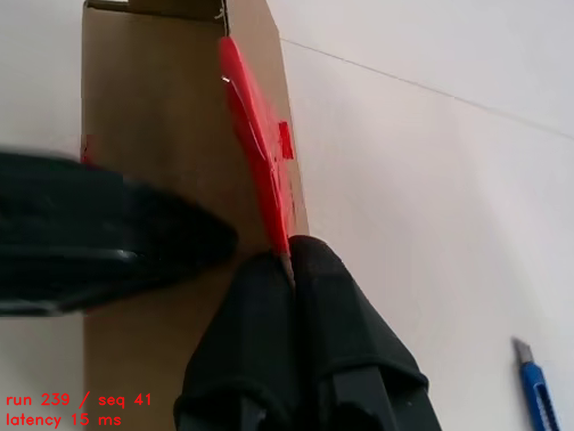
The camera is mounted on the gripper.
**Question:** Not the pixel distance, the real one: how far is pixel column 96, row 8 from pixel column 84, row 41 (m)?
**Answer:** approximately 0.011 m

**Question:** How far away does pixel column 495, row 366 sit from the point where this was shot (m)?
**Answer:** approximately 0.240 m

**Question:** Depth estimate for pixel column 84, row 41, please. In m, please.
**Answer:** approximately 0.128 m

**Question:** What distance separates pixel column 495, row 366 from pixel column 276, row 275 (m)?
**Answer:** approximately 0.212 m

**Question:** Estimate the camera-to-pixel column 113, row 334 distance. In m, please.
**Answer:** approximately 0.092 m

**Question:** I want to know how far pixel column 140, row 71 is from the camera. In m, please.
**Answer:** approximately 0.129 m

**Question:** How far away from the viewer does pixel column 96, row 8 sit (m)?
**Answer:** approximately 0.131 m

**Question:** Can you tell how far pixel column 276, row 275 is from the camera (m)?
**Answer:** approximately 0.075 m

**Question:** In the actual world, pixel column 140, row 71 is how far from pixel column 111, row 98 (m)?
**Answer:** approximately 0.013 m

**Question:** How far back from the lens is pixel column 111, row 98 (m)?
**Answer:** approximately 0.124 m

